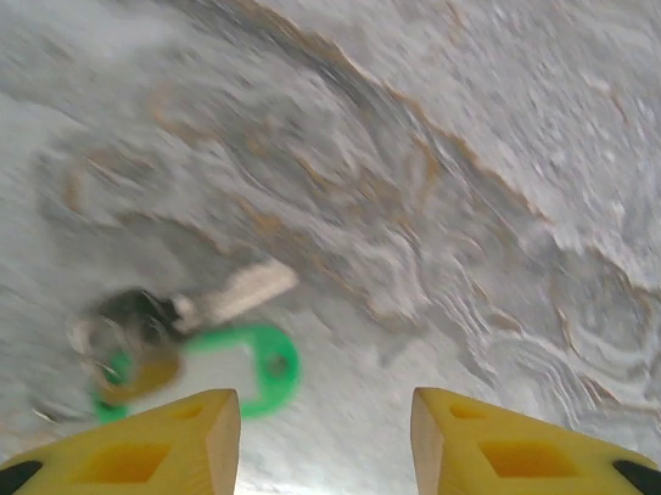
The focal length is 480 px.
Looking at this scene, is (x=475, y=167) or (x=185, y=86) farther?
(x=475, y=167)

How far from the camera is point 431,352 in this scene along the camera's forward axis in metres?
0.14

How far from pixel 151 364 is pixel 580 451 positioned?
0.288 ft

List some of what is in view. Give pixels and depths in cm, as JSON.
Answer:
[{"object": "keys", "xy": [184, 352], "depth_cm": 11.3}, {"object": "marbled table", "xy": [469, 127], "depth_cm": 14.1}]

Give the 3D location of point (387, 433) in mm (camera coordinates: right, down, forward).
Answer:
(16, 53, 138)

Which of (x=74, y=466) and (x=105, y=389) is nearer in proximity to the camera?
(x=74, y=466)

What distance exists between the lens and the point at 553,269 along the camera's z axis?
0.513ft

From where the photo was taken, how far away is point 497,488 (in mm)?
59

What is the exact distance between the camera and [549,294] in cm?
15.7

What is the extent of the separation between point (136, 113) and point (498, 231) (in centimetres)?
10.7

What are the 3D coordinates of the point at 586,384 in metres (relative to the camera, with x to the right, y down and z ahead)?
(0.087, 0.047, 0.165)

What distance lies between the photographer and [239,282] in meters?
0.12

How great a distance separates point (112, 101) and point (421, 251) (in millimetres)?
89

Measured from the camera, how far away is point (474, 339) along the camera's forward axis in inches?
5.78

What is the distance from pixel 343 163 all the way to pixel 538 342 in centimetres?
8.8

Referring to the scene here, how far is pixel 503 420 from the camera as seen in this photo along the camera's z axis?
0.250 feet

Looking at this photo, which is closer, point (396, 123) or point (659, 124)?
point (396, 123)

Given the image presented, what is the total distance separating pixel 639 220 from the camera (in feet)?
0.56
